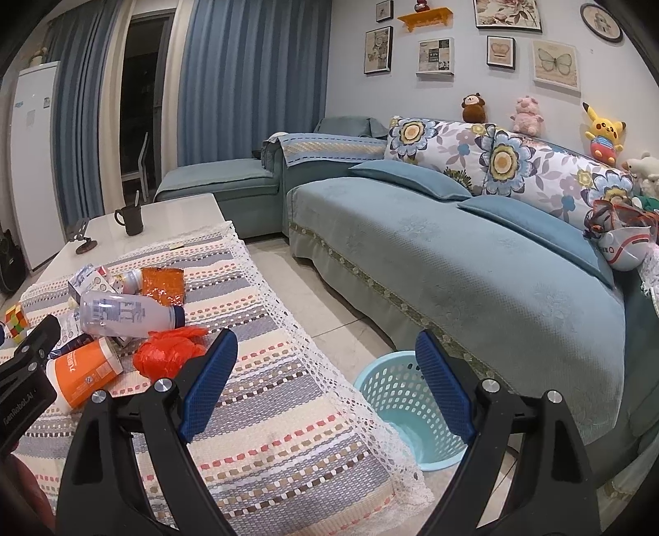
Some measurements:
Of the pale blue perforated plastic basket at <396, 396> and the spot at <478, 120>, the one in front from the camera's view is the pale blue perforated plastic basket at <396, 396>.
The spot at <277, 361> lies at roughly 29.8 cm from the camera.
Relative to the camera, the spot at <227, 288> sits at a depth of 42.7 cm.
